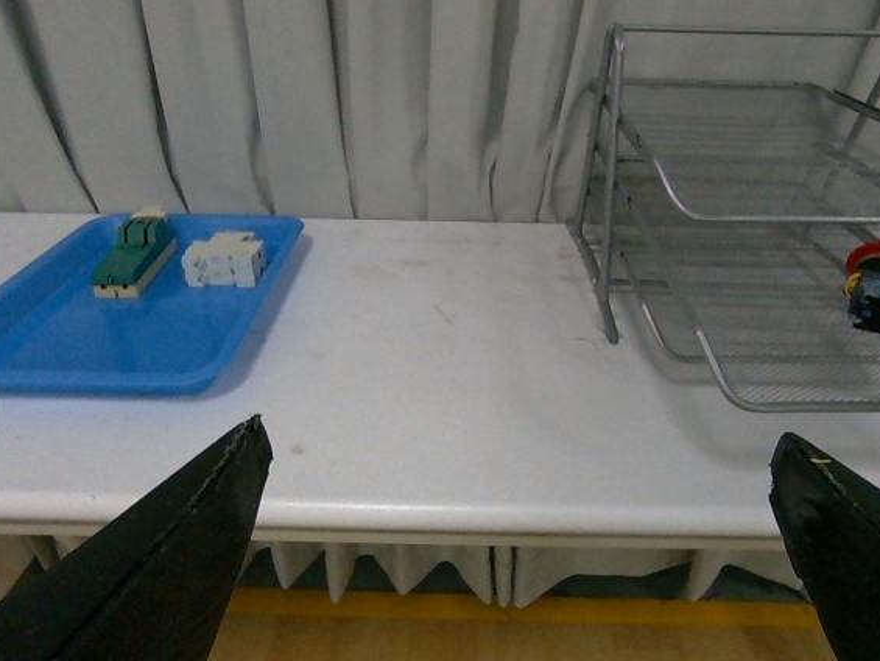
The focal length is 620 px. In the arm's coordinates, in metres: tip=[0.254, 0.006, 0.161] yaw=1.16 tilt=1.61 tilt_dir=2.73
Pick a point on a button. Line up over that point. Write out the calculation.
Button: pixel (877, 289)
Where the gripper would land: below the image
Gap right in the image ≈ 0.291 m
Gap up in the image ≈ 0.304 m
Image right, in the arm's axes = (cos(yaw), sin(yaw)) = (cos(1.16), sin(1.16)) = (0.399, 0.917)
Image up, in the arm's axes = (-sin(yaw), cos(yaw)) = (-0.917, 0.399)
Move = gap right × image right + gap up × image up = 0.291 × (0.399, 0.917) + 0.304 × (-0.917, 0.399) = (-0.163, 0.388) m
Goal = tip + move = (0.254, 0.006) + (-0.163, 0.388) = (0.091, 0.394) m
Distance to move = √((-0.163)² + 0.388²) = 0.421 m
Lined up before moving (within 0.02 m)? 0.421 ≥ 0.02, so no
